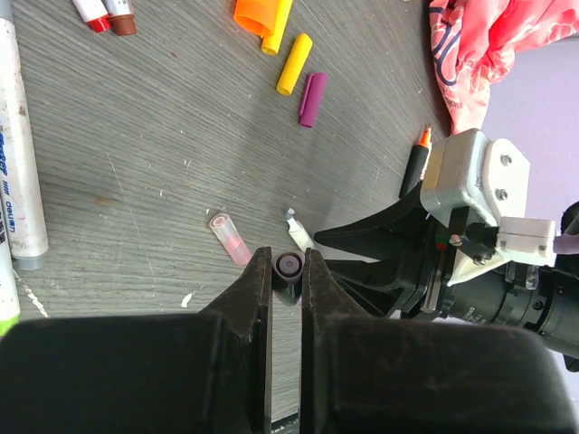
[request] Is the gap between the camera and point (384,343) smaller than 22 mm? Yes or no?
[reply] No
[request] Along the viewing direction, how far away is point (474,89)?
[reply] Approximately 517 mm
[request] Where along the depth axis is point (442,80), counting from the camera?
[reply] Approximately 432 mm
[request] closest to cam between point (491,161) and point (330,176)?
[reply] Point (491,161)
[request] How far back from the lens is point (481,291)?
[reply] Approximately 214 mm
